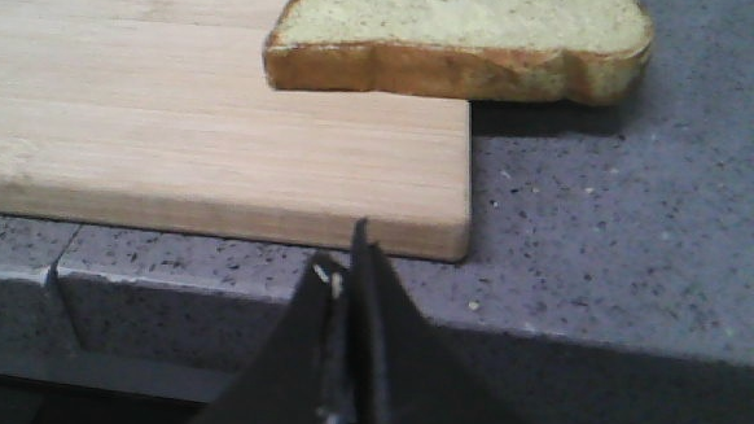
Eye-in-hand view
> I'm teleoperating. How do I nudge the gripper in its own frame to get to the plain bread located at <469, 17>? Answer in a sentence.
In the end effector's own frame, reaching the plain bread located at <469, 17> takes a move of 0.047 meters right, 0.023 meters up and 0.147 meters forward.
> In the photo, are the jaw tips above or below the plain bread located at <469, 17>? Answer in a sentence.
The jaw tips appear below the plain bread located at <469, 17> in the photo.
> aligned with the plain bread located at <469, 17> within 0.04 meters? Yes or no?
No.
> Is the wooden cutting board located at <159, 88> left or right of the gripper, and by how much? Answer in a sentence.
With respect to the gripper tips, the lateral displacement of the wooden cutting board located at <159, 88> is 0.069 meters left.
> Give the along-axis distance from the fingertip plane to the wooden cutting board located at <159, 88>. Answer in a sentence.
The forward distance from the fingertips along the approach axis to the wooden cutting board located at <159, 88> is 0.130 meters.
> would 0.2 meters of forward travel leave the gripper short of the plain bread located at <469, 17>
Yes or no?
No.
